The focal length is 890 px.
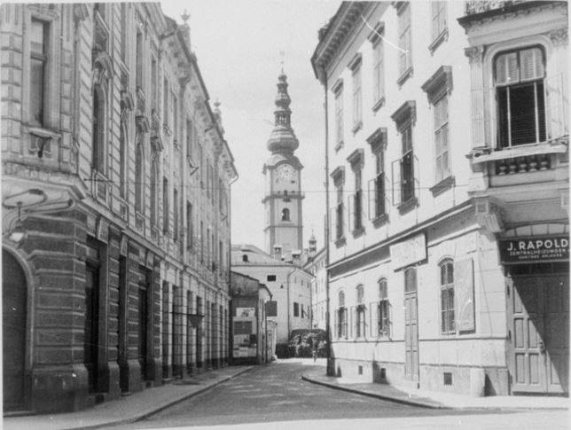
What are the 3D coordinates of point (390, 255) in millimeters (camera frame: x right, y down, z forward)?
(2989, 1160, 25422)

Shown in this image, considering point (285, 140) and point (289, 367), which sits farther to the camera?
point (289, 367)

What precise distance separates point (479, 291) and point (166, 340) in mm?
12740

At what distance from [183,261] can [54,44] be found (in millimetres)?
16242

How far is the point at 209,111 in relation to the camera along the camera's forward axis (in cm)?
3469

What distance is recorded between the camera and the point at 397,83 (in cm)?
2438

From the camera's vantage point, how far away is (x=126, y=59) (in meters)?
22.7

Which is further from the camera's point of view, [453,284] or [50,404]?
[453,284]

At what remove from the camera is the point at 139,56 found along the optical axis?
81.6 feet

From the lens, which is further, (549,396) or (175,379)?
(175,379)

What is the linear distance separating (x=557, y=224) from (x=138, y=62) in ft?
40.8

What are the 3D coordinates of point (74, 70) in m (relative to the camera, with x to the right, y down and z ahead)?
(-4.10, -2.80, 17.33)

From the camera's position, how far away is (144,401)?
20.4 metres

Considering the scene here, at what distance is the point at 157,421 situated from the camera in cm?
1622

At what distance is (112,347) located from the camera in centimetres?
2059

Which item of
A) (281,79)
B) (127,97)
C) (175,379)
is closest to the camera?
(281,79)

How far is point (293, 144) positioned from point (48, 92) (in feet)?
24.9

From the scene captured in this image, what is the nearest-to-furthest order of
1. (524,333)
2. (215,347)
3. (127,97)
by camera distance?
1. (524,333)
2. (127,97)
3. (215,347)

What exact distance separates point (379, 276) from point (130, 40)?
996cm

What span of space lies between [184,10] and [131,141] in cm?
1064

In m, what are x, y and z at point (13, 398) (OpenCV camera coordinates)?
(-4.74, 3.20, 15.59)

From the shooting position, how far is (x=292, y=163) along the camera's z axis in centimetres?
7256

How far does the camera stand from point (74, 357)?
55.1ft
